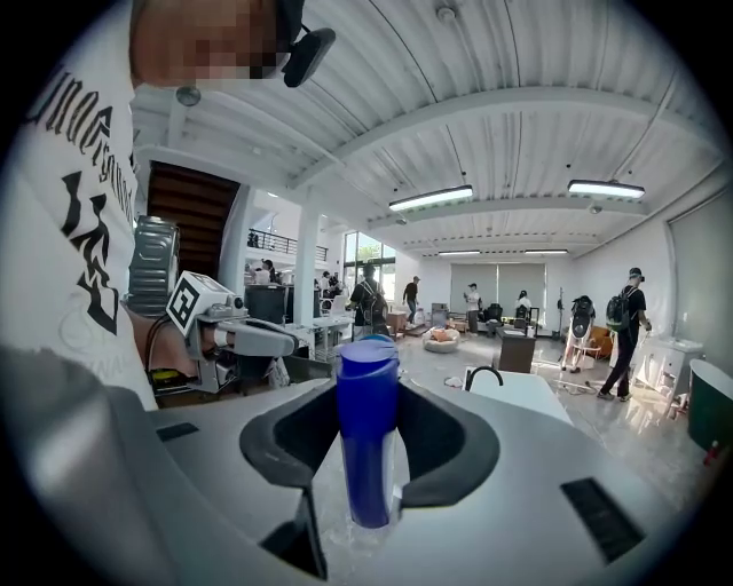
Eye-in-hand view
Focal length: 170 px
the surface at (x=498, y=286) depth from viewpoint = 528 cm
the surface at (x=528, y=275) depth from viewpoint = 461 cm
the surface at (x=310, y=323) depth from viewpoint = 265 cm
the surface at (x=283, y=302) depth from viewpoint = 263 cm
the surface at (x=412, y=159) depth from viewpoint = 188 cm
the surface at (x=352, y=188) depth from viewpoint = 269 cm
